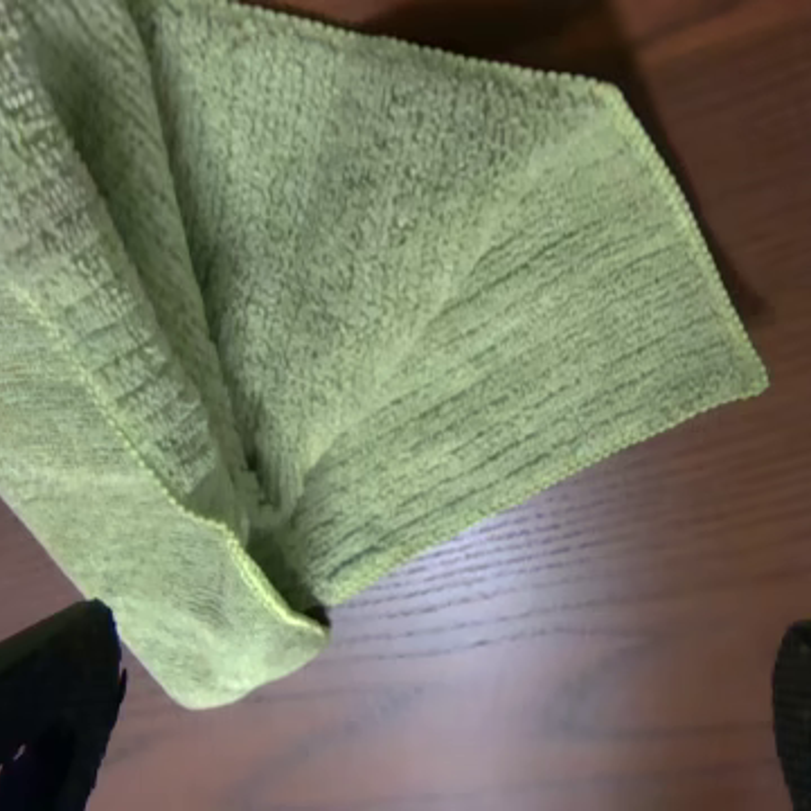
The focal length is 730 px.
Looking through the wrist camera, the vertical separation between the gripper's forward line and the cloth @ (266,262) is 0.026 metres up.
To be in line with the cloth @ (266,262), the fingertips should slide 0.046 metres to the left.
